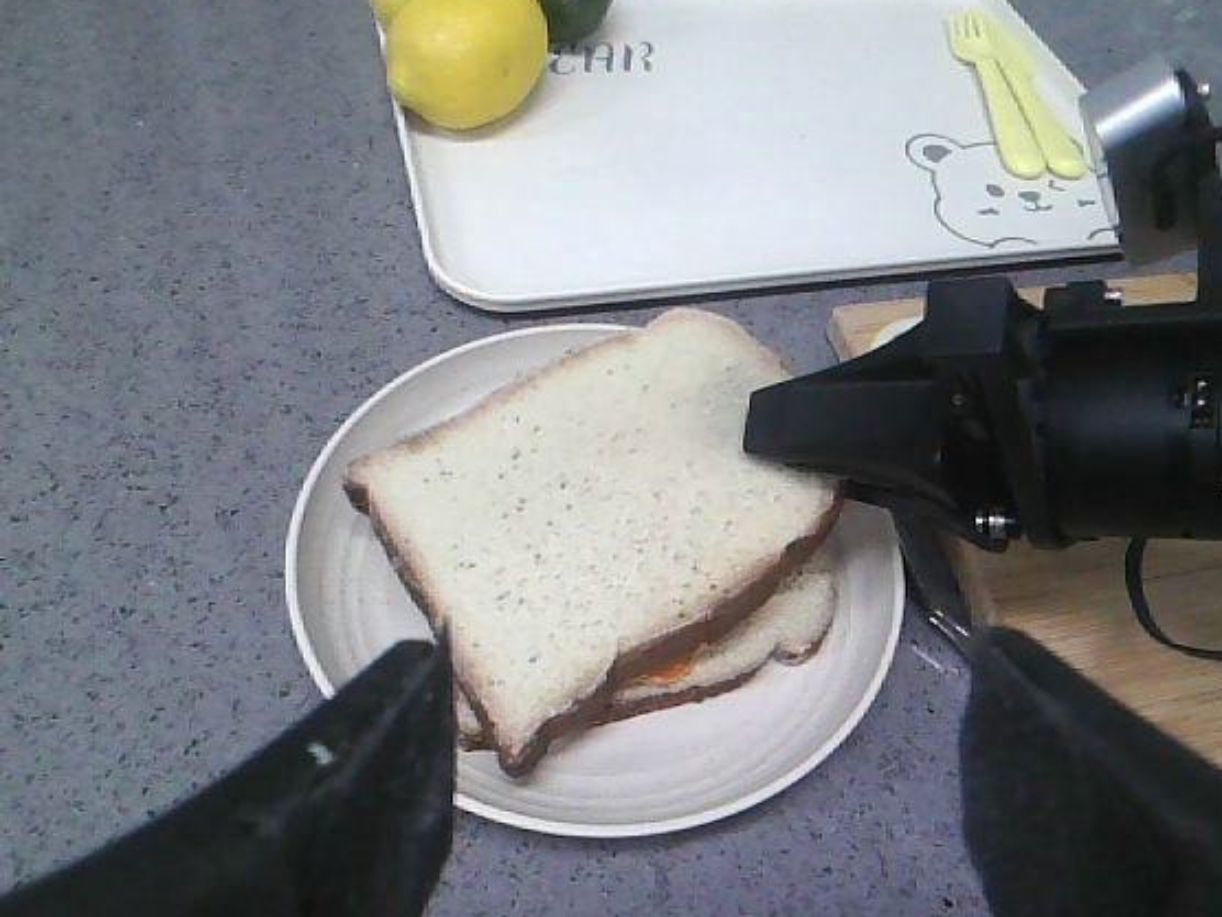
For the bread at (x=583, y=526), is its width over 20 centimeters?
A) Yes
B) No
B
